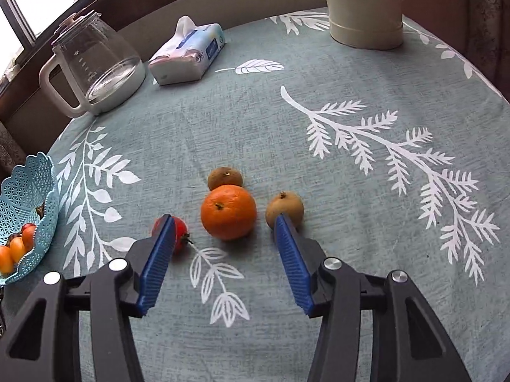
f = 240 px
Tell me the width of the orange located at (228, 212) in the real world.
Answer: For the orange located at (228, 212), the width is 3.9 cm.
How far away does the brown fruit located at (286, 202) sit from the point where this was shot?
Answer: Relative to the camera, the brown fruit located at (286, 202) sits at a depth of 15.2 cm.
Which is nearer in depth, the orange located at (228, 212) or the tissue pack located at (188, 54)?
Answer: Between the orange located at (228, 212) and the tissue pack located at (188, 54), the one that comes first in depth is the orange.
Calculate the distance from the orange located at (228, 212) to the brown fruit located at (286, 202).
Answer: A string stretched from the orange located at (228, 212) to the brown fruit located at (286, 202) would measure 3.9 cm.
